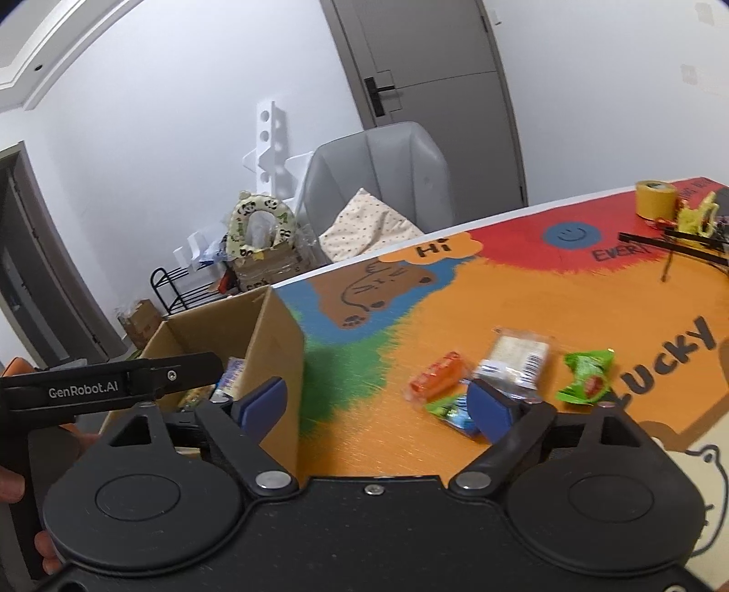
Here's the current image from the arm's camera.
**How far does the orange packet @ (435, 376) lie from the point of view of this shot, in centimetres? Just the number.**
28.9

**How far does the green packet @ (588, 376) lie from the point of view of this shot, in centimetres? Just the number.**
22.3

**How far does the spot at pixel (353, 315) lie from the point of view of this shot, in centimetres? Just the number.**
44.7

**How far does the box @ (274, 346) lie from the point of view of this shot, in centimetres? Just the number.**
29.9

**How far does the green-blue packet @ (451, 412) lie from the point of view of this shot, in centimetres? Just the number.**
25.2

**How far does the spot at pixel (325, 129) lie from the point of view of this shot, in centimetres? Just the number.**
176.1

